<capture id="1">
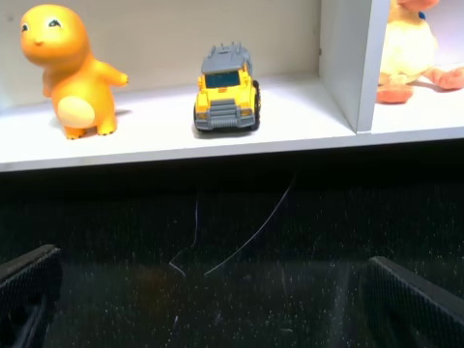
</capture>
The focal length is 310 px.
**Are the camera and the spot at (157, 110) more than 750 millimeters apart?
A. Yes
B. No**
B. No

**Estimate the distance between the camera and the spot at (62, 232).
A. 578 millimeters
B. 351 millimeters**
B. 351 millimeters

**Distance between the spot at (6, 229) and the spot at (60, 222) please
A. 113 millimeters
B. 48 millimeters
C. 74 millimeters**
C. 74 millimeters

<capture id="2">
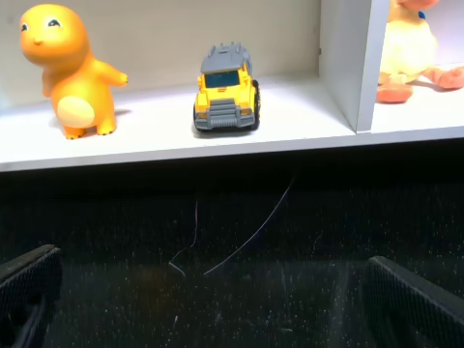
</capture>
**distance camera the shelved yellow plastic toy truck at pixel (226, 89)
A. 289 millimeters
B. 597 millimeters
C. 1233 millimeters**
A. 289 millimeters

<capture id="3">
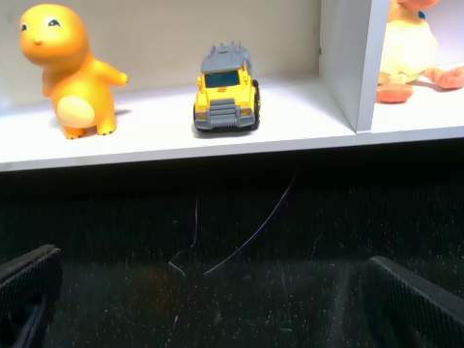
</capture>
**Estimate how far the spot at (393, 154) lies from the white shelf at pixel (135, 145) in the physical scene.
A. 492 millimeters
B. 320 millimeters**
B. 320 millimeters

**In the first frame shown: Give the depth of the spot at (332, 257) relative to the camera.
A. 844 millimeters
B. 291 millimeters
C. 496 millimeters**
B. 291 millimeters

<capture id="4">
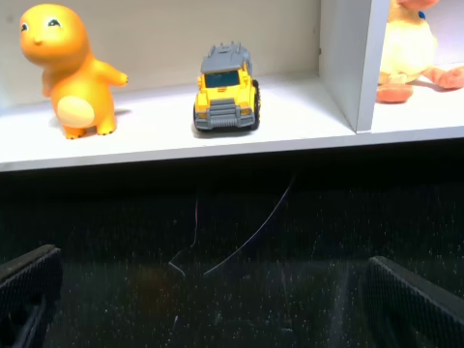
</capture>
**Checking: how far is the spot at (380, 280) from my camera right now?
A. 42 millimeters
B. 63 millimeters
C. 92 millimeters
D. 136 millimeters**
C. 92 millimeters

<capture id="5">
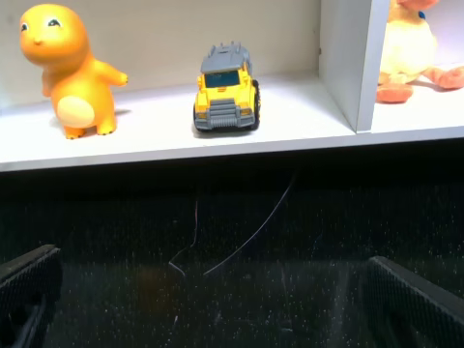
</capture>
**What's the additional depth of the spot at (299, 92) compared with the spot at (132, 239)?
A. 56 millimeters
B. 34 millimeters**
A. 56 millimeters

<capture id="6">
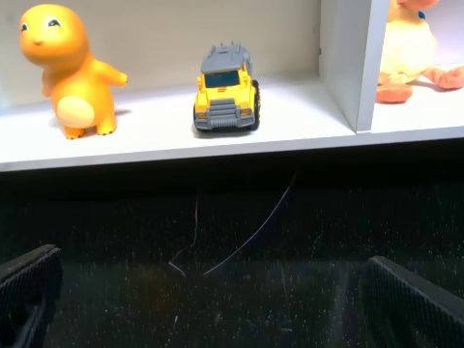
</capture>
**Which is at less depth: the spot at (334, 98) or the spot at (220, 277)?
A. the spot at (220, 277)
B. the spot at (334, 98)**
A. the spot at (220, 277)

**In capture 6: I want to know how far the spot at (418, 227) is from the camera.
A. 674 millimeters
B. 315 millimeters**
B. 315 millimeters

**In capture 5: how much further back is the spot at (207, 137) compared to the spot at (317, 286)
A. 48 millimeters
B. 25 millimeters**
A. 48 millimeters

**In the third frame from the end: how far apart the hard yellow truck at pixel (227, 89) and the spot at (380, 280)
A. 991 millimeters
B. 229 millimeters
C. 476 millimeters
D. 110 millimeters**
B. 229 millimeters

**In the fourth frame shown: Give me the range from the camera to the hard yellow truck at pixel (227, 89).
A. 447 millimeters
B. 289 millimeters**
B. 289 millimeters

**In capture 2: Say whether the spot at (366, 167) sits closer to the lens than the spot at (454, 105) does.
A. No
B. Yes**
A. No

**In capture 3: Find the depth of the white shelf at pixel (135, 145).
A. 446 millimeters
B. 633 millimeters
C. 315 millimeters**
C. 315 millimeters

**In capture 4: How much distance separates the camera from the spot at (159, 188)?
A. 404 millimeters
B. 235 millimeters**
A. 404 millimeters

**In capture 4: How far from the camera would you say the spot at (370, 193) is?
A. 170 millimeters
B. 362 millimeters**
B. 362 millimeters

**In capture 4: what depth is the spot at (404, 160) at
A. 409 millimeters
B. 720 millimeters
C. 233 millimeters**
A. 409 millimeters

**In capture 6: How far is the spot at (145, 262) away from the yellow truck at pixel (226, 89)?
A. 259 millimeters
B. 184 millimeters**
B. 184 millimeters

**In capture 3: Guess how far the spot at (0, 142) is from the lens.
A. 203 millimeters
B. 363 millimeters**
B. 363 millimeters

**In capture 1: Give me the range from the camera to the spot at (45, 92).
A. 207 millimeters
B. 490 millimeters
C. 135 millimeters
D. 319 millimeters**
D. 319 millimeters

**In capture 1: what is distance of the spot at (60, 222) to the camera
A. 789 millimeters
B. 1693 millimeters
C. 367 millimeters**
C. 367 millimeters

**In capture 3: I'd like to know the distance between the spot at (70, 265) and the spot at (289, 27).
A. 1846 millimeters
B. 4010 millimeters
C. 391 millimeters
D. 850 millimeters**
C. 391 millimeters

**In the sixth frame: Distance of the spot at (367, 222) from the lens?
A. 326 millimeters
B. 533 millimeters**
A. 326 millimeters

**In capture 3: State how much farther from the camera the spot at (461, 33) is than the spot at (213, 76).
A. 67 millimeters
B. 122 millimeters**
B. 122 millimeters

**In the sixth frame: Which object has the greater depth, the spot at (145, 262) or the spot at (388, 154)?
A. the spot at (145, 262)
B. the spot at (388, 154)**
B. the spot at (388, 154)

